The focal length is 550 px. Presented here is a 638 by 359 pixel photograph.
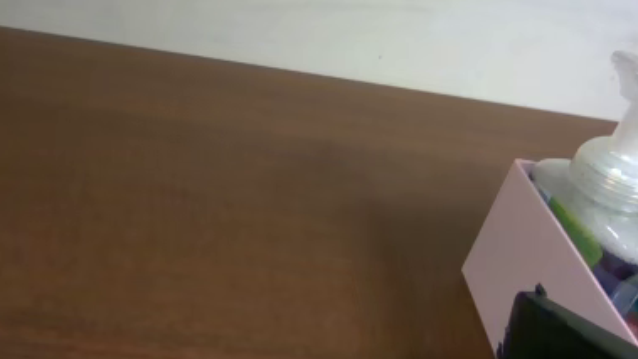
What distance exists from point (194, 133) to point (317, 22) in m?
0.214

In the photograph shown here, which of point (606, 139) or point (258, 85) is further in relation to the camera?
point (258, 85)

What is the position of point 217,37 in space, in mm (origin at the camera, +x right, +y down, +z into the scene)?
(-115, -161, 603)

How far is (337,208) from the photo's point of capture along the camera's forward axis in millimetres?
429

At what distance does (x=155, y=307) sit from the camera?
0.311 meters

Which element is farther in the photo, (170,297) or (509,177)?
(509,177)

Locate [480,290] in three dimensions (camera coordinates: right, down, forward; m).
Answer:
(0.102, 0.070, 0.373)

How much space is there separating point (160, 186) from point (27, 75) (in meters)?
0.216

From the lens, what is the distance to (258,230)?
1.272 feet

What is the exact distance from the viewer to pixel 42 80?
19.45 inches

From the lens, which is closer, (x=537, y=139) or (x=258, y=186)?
(x=258, y=186)

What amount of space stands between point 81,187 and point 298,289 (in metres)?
0.171

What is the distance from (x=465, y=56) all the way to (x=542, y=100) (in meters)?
0.113

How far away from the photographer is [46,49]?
54.6 centimetres

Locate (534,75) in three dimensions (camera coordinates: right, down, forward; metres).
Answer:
(0.244, -0.121, 0.653)

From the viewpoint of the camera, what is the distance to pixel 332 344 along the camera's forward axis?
322 mm

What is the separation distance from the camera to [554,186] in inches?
12.52

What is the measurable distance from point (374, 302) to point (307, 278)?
0.044 meters

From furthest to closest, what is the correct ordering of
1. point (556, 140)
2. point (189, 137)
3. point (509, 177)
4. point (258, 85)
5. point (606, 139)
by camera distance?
point (556, 140) → point (258, 85) → point (189, 137) → point (509, 177) → point (606, 139)

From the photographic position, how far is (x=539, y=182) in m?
0.329

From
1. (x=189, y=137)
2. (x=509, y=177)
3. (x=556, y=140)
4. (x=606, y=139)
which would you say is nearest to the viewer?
(x=606, y=139)

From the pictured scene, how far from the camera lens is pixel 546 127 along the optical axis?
63.8 centimetres

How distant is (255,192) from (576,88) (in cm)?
43.8
